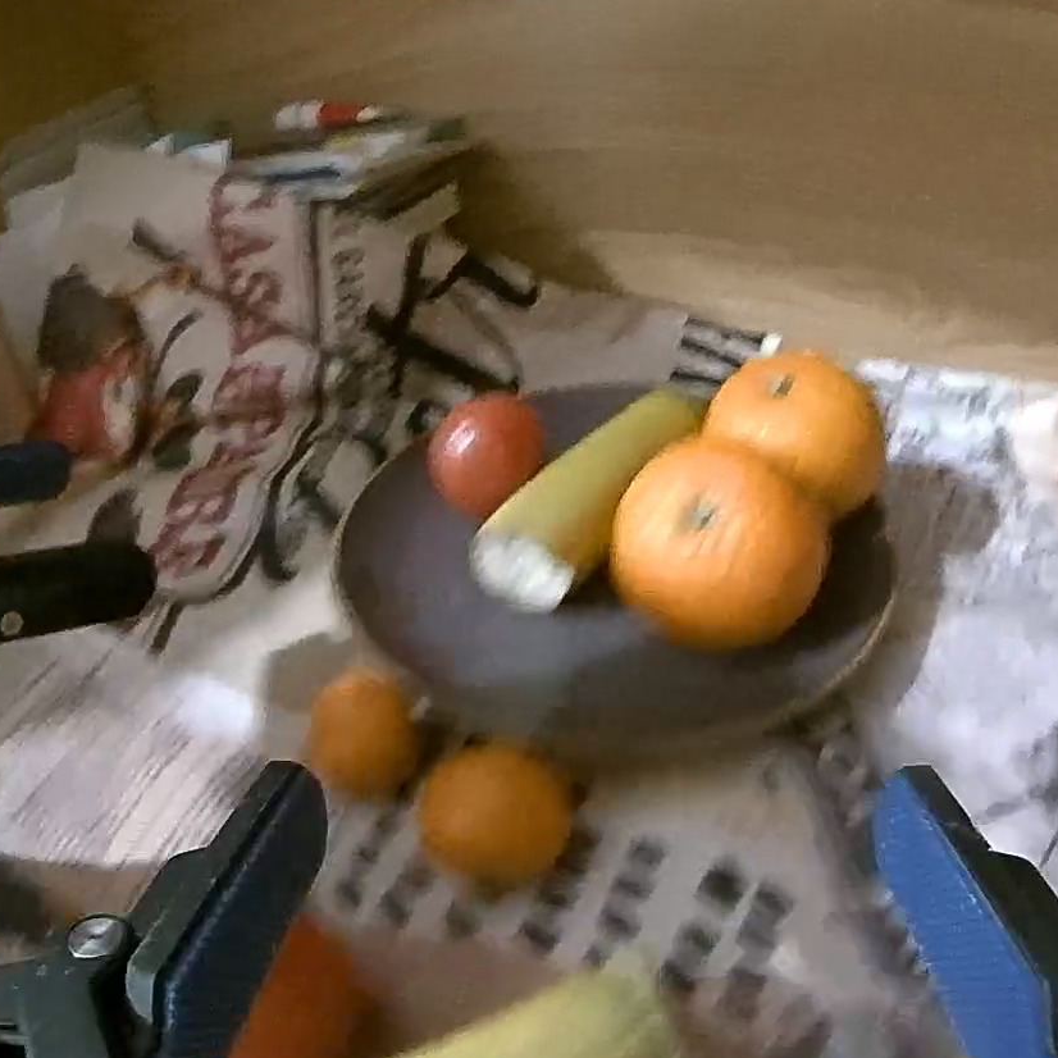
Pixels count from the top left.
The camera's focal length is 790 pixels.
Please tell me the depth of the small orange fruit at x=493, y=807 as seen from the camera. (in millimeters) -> Its depth is about 179 millimeters.
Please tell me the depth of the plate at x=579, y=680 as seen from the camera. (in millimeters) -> Its depth is about 237 millimeters.
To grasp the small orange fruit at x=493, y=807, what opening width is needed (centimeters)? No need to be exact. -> About 4 centimeters, judging by the image.
